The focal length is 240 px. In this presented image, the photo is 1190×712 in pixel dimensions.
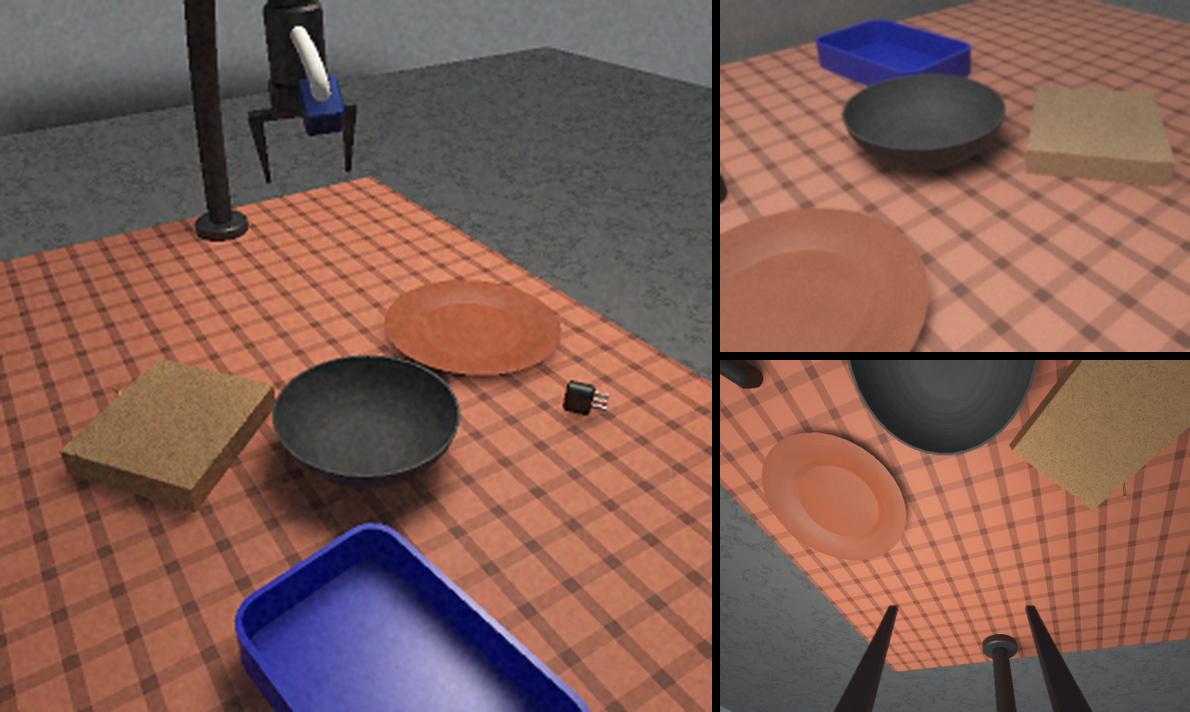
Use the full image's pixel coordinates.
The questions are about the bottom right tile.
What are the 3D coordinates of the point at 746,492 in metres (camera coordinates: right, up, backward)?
(-0.353, 0.074, -0.399)

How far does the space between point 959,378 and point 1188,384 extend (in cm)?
25.3

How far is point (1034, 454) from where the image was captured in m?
0.308

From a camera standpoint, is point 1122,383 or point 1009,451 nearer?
point 1122,383

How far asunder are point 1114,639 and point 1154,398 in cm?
54.8

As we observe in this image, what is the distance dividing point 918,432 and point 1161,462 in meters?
0.343

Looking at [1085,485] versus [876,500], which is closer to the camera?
[1085,485]

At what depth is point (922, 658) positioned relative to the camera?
682 millimetres

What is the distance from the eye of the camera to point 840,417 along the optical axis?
325 mm

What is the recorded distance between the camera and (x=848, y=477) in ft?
1.215

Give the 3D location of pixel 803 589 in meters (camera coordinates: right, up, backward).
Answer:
(-1.184, -0.418, -1.834)

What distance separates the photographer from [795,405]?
0.319 metres

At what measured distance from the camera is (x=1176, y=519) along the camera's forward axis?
0.386 metres

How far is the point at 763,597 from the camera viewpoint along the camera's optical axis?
6.295 ft

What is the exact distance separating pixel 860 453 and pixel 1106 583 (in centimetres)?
50.9

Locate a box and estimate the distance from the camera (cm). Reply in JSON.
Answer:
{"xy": [1106, 423], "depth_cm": 28.3}

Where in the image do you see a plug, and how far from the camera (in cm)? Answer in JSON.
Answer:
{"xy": [741, 373], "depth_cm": 27.1}

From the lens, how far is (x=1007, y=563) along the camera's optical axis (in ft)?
1.504

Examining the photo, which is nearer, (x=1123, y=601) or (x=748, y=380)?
(x=748, y=380)

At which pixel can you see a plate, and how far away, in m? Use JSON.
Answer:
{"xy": [834, 495], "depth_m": 0.390}
